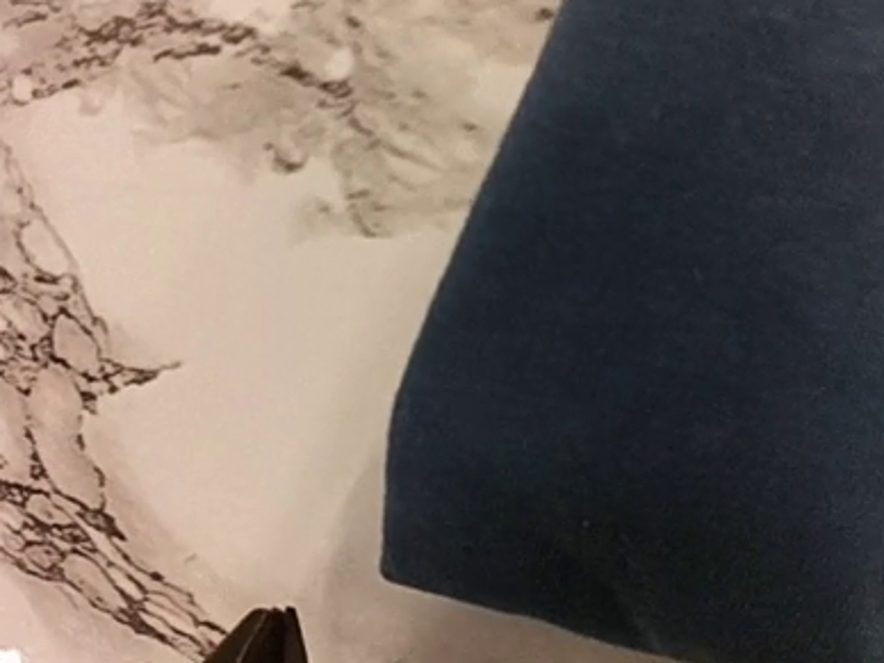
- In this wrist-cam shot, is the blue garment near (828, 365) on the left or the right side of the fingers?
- Right, judging by the image.
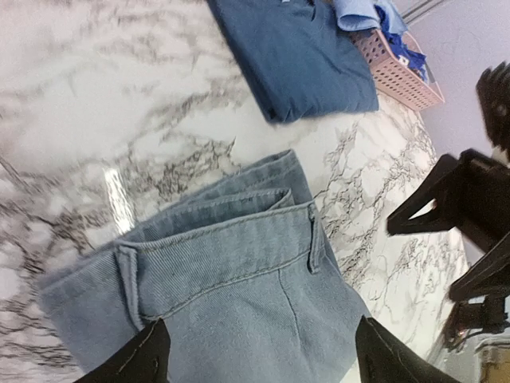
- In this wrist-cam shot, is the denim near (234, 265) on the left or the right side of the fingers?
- Left, judging by the image.
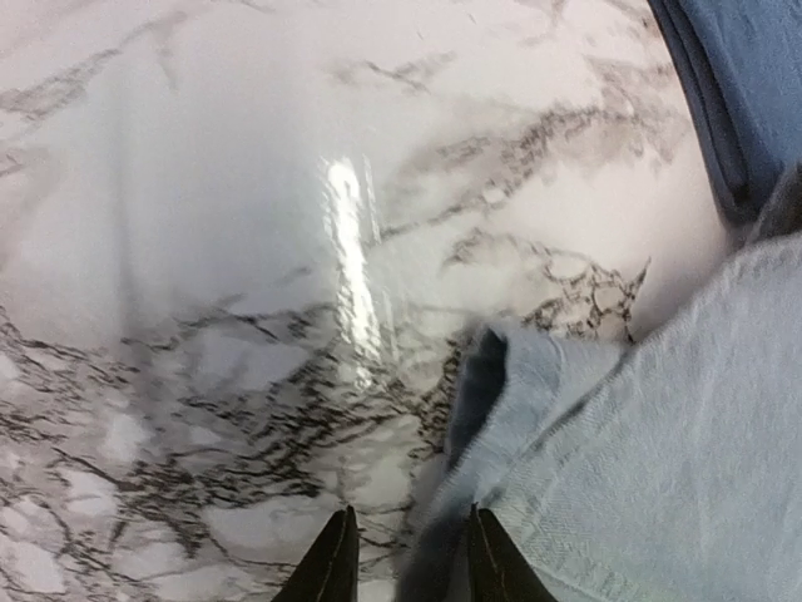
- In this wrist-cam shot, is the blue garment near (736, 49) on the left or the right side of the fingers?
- Right, judging by the image.
